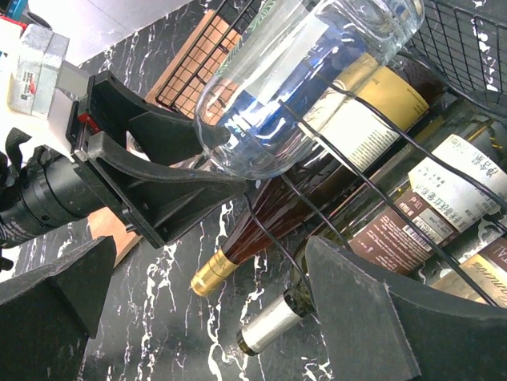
<question>Would turning the camera to the left make the wine bottle @ column 404, row 88 drift toward the edge of the frame?</question>
<answer>yes</answer>
<question>Scanning the image from right to left, is the gold cap @ column 219, row 268 passed before the wine bottle @ column 404, row 88?</question>
<answer>no</answer>
